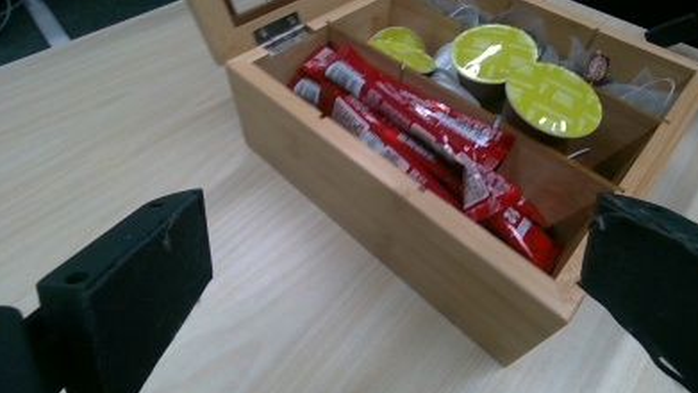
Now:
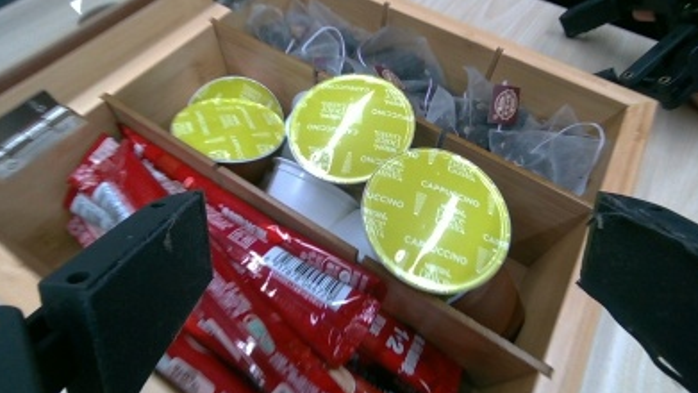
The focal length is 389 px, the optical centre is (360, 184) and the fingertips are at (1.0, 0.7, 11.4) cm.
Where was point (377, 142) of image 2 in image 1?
[511, 61]
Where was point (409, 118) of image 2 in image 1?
[534, 51]
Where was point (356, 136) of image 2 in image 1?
[497, 57]
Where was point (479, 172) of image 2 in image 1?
[582, 81]
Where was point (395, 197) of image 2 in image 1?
[527, 82]
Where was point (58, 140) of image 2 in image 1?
[299, 42]
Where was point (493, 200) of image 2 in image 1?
[591, 97]
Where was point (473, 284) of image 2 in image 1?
[575, 136]
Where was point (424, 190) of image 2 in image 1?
[546, 82]
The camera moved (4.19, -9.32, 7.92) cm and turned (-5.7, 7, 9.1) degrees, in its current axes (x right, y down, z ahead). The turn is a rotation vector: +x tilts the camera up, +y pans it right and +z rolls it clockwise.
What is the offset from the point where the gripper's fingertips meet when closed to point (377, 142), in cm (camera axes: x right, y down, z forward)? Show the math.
In image 1: (511, 61)
Lens distortion: small
With the camera's turn undone = (511, 61) rotated by (5.7, -7, -9.1) degrees = (439, 3)
Disparity in y = 3 − 142 = -139 px
Pixels from centre = 3 − 184 = -181 px
Depth = (focal length × move down − pixels from centre × move ahead) ÷ disparity = (389 × (-9.32) − (-181) × 7.92) ÷ (-139) = (-3625.48 − (-1433.52)) ÷ (-139) = -2191.96 ÷ (-139) = 15.8 cm
Right of the camera = (x − centre x) × depth ÷ focal length = (377 − 360) × 15.8 ÷ 389 = 0.7 cm
Down from the camera = (y − centre y) × depth ÷ focal length = (142 − 184) × 15.8 ÷ 389 = -1.7 cm
Offset = (right, down, depth) − fingertips = (0.7, -1.7, 15.8) − (1.0, 0.7, 11.4) = (-0.3, -2.4, 4.4) cm
Is that point where the fingertips would close? no
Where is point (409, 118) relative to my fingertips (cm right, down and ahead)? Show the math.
In image 1: (534, 51)
Lens distortion: small
With the camera's turn undone = (534, 51) rotated by (5.7, -7, -9.1) degrees = (460, -10)
Disparity in y = -10 − 118 = -128 px
Pixels from centre = -10 − 184 = -194 px
Depth = (focal length × move down − pixels from centre × move ahead) ÷ disparity = (389 × (-9.32) − (-194) × 7.92) ÷ (-128) = (-3625.48 − (-1536.48)) ÷ (-128) = -2089 ÷ (-128) = 16.3 cm
Right of the camera = (x − centre x) × depth ÷ focal length = (409 − 360) × 16.3 ÷ 389 = 2.1 cm
Down from the camera = (y − centre y) × depth ÷ focal length = (118 − 184) × 16.3 ÷ 389 = -2.8 cm
Offset = (right, down, depth) − fingertips = (2.1, -2.8, 16.3) − (1.0, 0.7, 11.4) = (1.1, -3.5, 4.9) cm
Is that point where the fingertips would close? no
